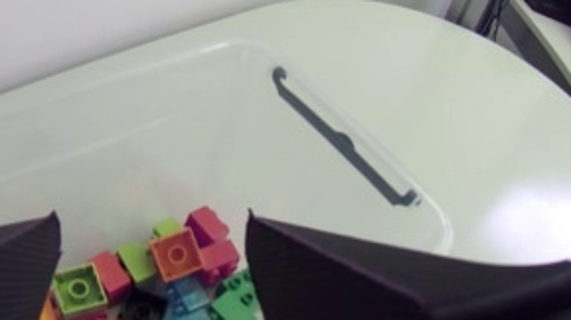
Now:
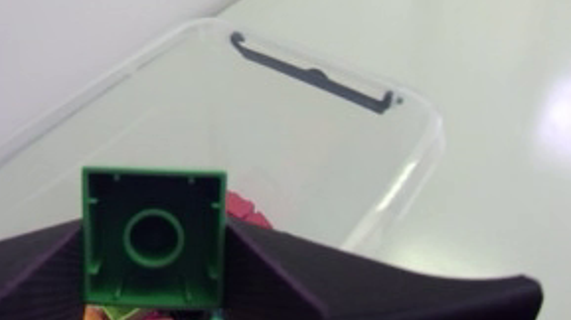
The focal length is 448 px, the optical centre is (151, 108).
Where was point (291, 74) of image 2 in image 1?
[319, 129]
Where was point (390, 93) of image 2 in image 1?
[412, 193]
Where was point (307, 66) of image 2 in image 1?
[337, 127]
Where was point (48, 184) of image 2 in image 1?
[42, 163]
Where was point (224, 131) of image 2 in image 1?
[227, 153]
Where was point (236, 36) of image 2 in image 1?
[279, 71]
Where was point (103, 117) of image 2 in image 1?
[120, 111]
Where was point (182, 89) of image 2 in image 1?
[204, 103]
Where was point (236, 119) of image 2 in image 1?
[244, 147]
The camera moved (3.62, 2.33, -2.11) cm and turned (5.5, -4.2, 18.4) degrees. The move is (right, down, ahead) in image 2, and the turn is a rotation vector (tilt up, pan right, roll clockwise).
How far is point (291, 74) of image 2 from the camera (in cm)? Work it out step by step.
In image 1: (319, 129)
Lens distortion: too large to triangulate
Estimated depth ≈ 27.0 cm
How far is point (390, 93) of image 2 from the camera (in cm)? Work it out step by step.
In image 1: (412, 193)
Lens distortion: too large to triangulate
Estimated depth ≈ 21.4 cm
